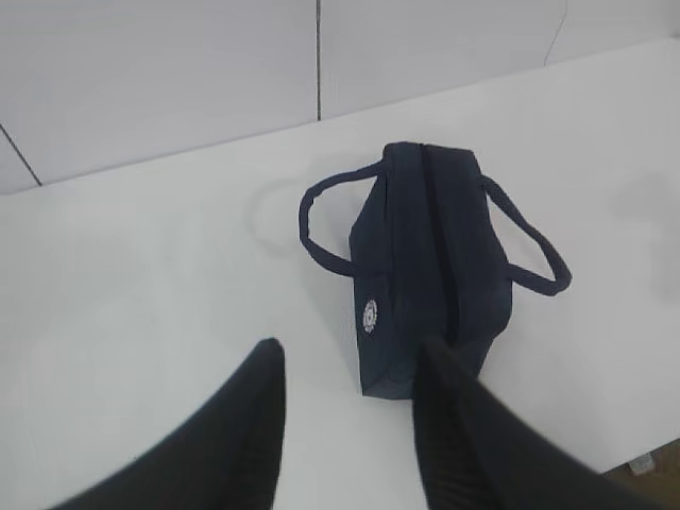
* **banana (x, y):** banana not found
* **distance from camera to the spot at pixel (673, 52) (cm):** 94.9
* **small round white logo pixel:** (371, 315)
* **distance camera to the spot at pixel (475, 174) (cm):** 52.8
